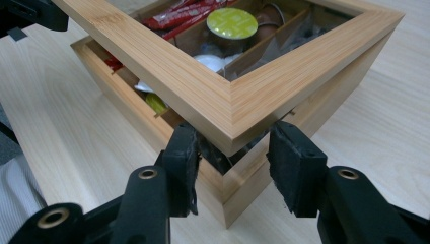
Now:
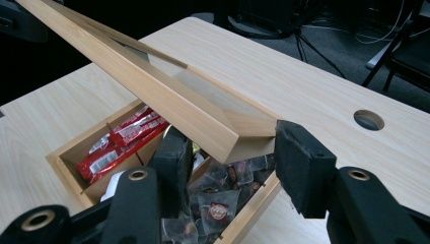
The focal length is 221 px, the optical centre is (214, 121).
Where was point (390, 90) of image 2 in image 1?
out of view
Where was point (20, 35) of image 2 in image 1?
moved
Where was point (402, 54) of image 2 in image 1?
out of view
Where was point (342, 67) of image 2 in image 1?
hidden
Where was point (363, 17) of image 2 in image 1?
out of view
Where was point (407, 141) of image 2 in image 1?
out of view
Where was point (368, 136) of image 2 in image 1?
out of view
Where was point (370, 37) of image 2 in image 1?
out of view
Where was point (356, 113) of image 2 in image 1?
out of view
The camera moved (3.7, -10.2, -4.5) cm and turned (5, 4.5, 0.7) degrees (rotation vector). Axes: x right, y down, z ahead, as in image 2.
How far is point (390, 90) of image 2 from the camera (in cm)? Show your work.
Same point in image 1: out of view, so can't triangulate
Estimated depth ≈ 133.0 cm
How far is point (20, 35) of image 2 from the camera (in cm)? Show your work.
Same point in image 1: it moved, so can't triangulate
Estimated depth ≈ 17.4 cm
